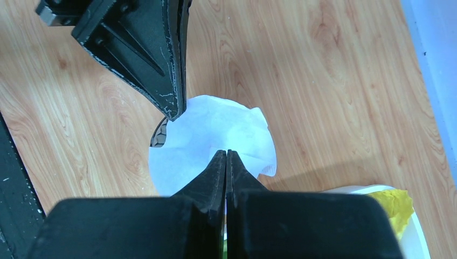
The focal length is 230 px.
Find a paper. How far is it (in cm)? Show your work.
Location: (217, 125)
Endpoints: (149, 152), (268, 129)
Span in the image = √((268 - 149)² + (152 - 129)²) = 121 px
Physical span ≈ 10.0 cm
Depth = focal length × physical span / span in the image = 230 × 10.0 / 121 = 19.0 cm
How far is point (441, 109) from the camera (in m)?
0.440
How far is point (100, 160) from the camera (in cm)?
38.1
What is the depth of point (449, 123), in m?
0.434
